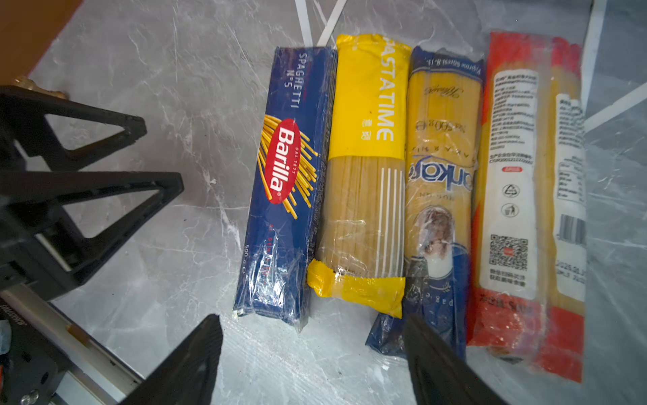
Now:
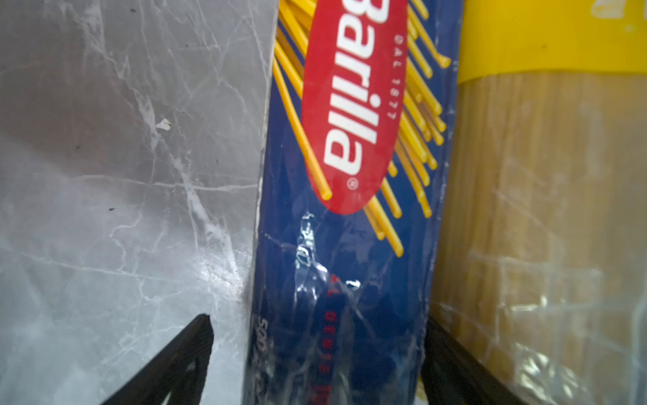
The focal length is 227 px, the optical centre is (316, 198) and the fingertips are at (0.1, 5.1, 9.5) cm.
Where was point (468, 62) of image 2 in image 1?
[329, 153]
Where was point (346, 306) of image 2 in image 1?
[275, 235]
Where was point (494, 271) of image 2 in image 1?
[333, 225]
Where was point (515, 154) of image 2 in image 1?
[340, 184]
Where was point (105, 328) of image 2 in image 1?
[173, 279]
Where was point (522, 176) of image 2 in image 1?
[341, 191]
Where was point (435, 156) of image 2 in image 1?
[312, 185]
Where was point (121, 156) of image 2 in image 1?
[192, 195]
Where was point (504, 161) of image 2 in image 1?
[337, 187]
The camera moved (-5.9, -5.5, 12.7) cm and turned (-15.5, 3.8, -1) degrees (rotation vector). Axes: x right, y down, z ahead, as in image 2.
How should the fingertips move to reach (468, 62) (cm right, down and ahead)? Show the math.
Match in image 1: (329, 153)
Lens distortion: small
Corrected for the turn = (329, 153) rotated by (15.5, -3.8, 1) degrees = (316, 84)
Shift in x = 316 - 468 = -152 px
Pixels from centre = 316 - 316 = 0 px
Depth = (focal length * move right - pixels from centre * move ahead) / shift = (227 * (-5.9) - 0 * 12.7) / (-152) = (-1339.3 - 0) / (-152) = -1339.3 / (-152) = 8.8 cm
Right of the camera ≈ 5.9 cm
Down from the camera ≈ -4.9 cm
From the fingertips = (right, down, depth) - fingertips = (5.9, -4.9, 8.8) - (0.1, 5.1, 9.5) = (5.8, -10.0, -0.7) cm
Is that point where the fingertips would close? no
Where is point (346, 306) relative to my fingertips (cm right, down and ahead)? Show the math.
Match in image 1: (275, 235)
Lens distortion: small
Corrected for the turn = (275, 235) rotated by (15.5, -3.8, 1) degrees = (259, 172)
Shift in y = 172 - 306 = -134 px
Pixels from centre = 172 - 198 = -26 px
Depth = (focal length * move down - pixels from centre * move ahead) / shift = (227 * (-5.5) - (-26) * 12.7) / (-134) = (-1248.5 - (-330.2)) / (-134) = -918.3 / (-134) = 6.9 cm
Right of the camera ≈ 0.9 cm
Down from the camera ≈ 3.1 cm
From the fingertips = (right, down, depth) - fingertips = (0.9, 3.1, 6.9) - (0.1, 5.1, 9.5) = (0.8, -2.0, -2.6) cm
Is that point where the fingertips would close? no
